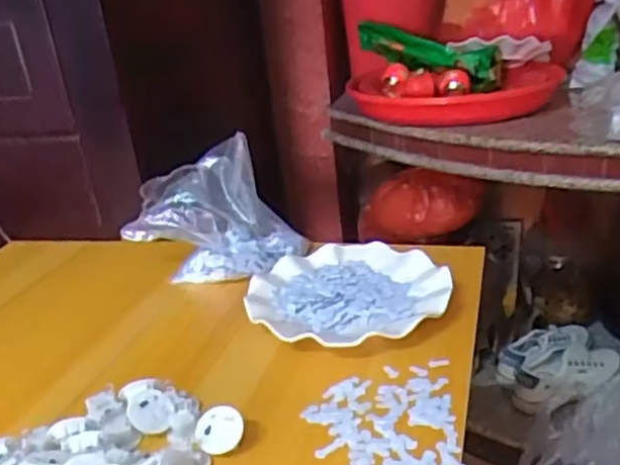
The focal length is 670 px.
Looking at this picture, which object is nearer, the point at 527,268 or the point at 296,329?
the point at 296,329

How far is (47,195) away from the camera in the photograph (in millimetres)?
872

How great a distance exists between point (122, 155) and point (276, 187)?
57.6cm

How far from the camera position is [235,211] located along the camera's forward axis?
73.6cm

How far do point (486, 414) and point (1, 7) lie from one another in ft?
3.129

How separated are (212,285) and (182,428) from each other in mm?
249

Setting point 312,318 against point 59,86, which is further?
point 59,86

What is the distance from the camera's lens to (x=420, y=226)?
1.153 m

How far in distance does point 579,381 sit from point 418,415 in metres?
0.804

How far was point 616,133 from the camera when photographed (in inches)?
34.02

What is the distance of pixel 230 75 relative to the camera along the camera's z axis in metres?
1.151

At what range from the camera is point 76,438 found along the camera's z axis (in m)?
0.442

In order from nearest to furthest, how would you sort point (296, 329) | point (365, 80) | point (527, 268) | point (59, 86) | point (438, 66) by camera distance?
point (296, 329) → point (59, 86) → point (438, 66) → point (365, 80) → point (527, 268)

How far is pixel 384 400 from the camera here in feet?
1.588

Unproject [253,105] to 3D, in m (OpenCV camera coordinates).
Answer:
(-0.099, -0.223, 1.233)

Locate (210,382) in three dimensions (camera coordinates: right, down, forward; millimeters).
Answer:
(-79, 121, 538)

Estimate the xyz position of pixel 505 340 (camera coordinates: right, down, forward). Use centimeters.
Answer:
(40.0, 22.1, 134.5)

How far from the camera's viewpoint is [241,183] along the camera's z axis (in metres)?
0.729

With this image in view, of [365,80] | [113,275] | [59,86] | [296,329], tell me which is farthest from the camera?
[365,80]

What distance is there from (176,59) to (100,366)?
63.8cm

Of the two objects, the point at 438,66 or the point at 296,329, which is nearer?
the point at 296,329

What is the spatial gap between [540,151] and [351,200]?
528 mm

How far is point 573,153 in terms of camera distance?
0.894 m
